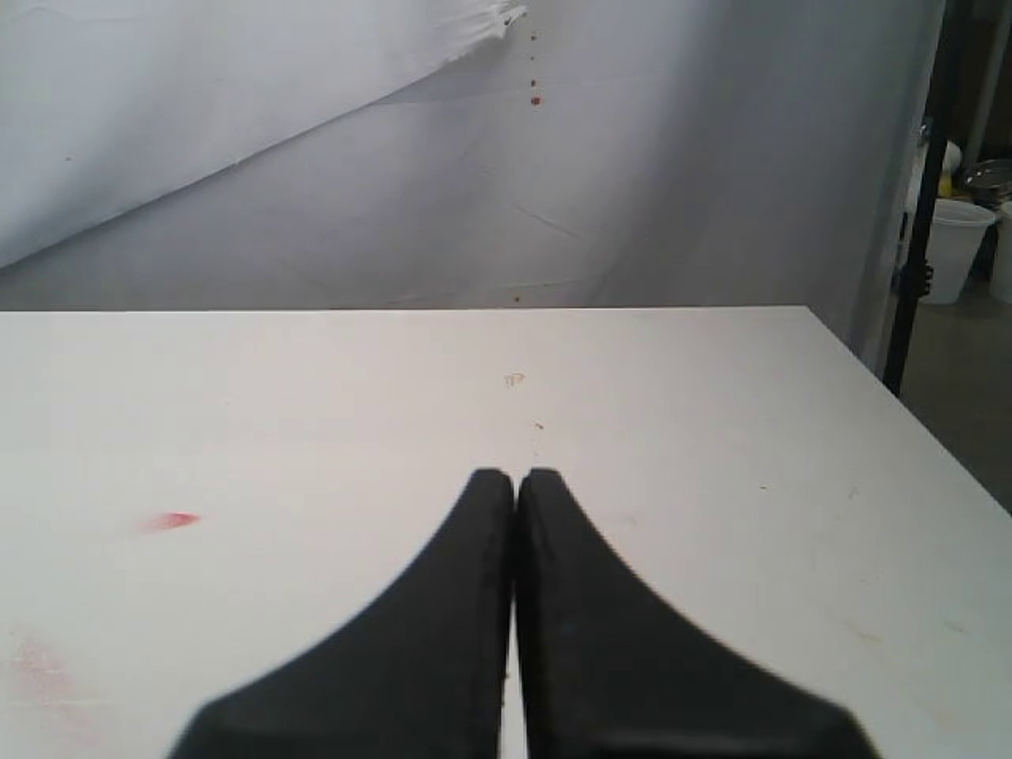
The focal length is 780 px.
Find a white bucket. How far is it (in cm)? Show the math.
Position in the image: (960, 222)
Opposite edges: (947, 302), (967, 203)
Apparent size = sqrt((967 - 947)**2 + (302 - 203)**2) = 101 px
Real size ~ 36.4 cm
Depth = focal length * real size / apparent size = 780 * 36.4 / 101 = 281.1 cm
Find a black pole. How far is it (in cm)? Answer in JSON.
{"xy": [914, 275], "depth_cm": 96.3}
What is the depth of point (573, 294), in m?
1.018
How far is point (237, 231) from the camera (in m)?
0.948
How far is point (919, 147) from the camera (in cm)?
97.1
